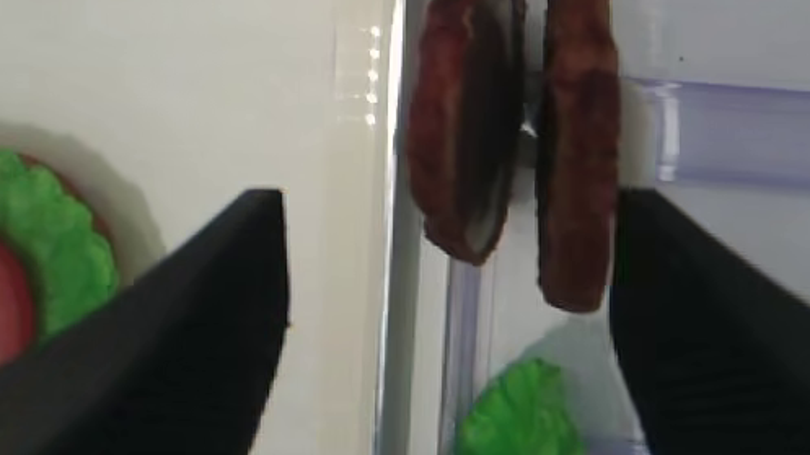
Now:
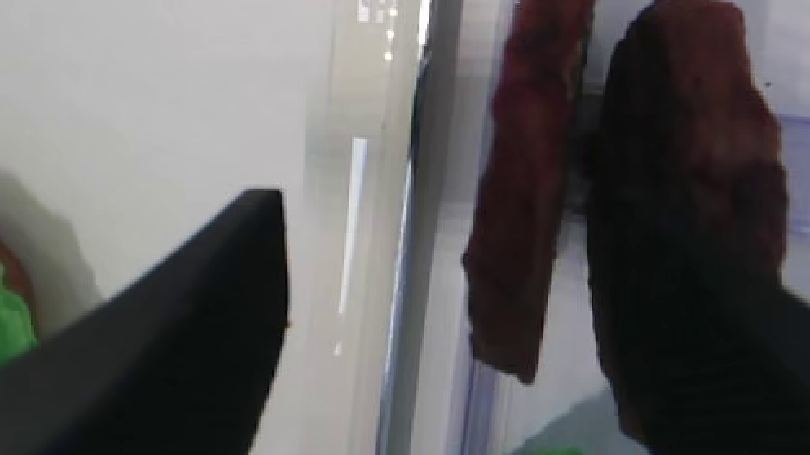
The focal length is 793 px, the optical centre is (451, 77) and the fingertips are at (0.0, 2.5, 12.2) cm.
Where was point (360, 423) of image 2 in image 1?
[371, 347]
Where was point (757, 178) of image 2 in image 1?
[595, 80]
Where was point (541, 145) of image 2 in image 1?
[448, 66]
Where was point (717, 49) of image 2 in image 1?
[581, 4]
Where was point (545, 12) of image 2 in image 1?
out of view
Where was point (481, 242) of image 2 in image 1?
[412, 135]
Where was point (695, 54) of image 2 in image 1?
[564, 8]
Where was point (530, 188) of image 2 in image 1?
[439, 93]
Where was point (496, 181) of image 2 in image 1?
[419, 94]
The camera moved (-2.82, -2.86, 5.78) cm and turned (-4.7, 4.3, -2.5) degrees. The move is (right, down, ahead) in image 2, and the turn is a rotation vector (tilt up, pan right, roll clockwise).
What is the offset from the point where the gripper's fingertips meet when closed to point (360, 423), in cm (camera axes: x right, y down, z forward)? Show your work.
In image 1: (371, 347)
Lens distortion: small
Without the rotation = (371, 347) rotated by (4.7, -4.3, 2.5) degrees = (303, 274)
Parallax in y = 274 - 423 = -149 px
Pixels from centre = 274 - 77 = 197 px
Depth = (focal length * move down - pixels from centre * move ahead) / parallax = (793 * (-2.86) - 197 * 5.78) / (-149) = (-2267.98 - 1138.66) / (-149) = -3406.64 / (-149) = 22.9 cm
Right of the camera = (x - centre x) * depth / focal length = (360 - 451) * 22.9 / 793 = -2.6 cm
Down from the camera = (y - centre y) * depth / focal length = (423 - 77) * 22.9 / 793 = 10.0 cm
Offset = (right, down, depth) - fingertips = (-2.6, 10.0, 22.9) - (0.0, 2.5, 12.2) = (-2.6, 7.5, 10.7) cm
Between the fingers? no
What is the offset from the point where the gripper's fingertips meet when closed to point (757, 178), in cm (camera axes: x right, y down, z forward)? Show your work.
In image 1: (595, 80)
Lens distortion: small
Without the rotation = (595, 80) rotated by (4.7, -4.3, 2.5) degrees = (536, 20)
Parallax in x = 536 - 757 = -221 px
Pixels from centre = 536 - 451 = 85 px
Depth = (focal length * move right - pixels from centre * move ahead) / parallax = (793 * (-2.82) - 85 * 5.78) / (-221) = (-2236.26 - 491.3) / (-221) = -2727.56 / (-221) = 12.3 cm
Right of the camera = (x - centre x) * depth / focal length = (757 - 451) * 12.3 / 793 = 4.7 cm
Down from the camera = (y - centre y) * depth / focal length = (178 - 77) * 12.3 / 793 = 1.6 cm
Offset = (right, down, depth) - fingertips = (4.7, 1.6, 12.3) - (0.0, 2.5, 12.2) = (4.7, -0.9, 0.1) cm
Between the fingers? maybe
